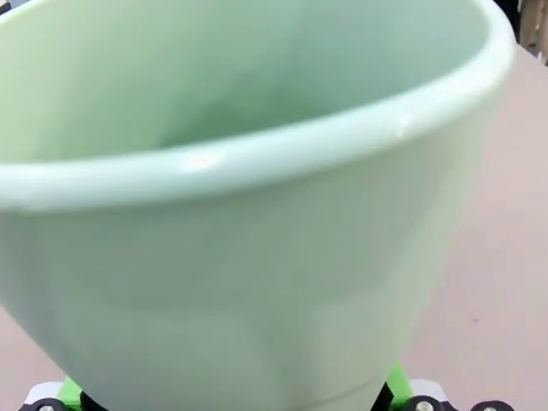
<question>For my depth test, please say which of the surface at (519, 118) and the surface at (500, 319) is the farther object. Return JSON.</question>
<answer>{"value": "surface at (519, 118)"}</answer>
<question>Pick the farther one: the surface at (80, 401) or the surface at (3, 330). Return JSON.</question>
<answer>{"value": "surface at (3, 330)"}</answer>
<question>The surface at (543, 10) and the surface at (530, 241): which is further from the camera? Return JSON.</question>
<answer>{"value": "surface at (543, 10)"}</answer>
